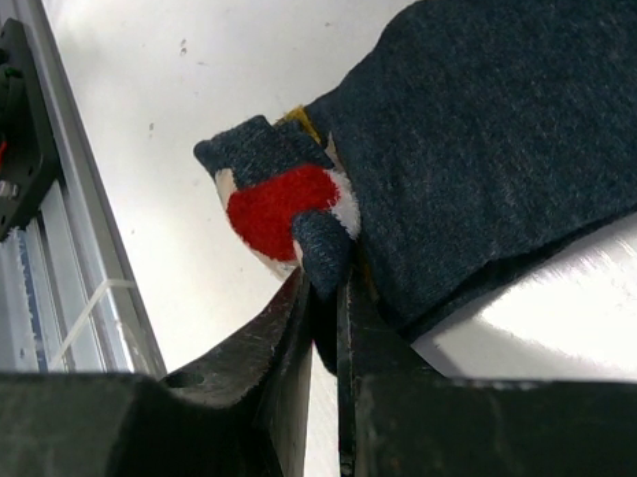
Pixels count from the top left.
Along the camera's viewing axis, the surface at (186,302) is 21.2 centimetres out.
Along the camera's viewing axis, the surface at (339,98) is 16.1 centimetres out.
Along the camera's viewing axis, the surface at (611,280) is 11.0 centimetres out.
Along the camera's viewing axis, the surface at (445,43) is 14.0 centimetres out.
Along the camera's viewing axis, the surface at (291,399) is 10.0 centimetres out.
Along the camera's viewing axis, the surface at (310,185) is 14.5 centimetres out.
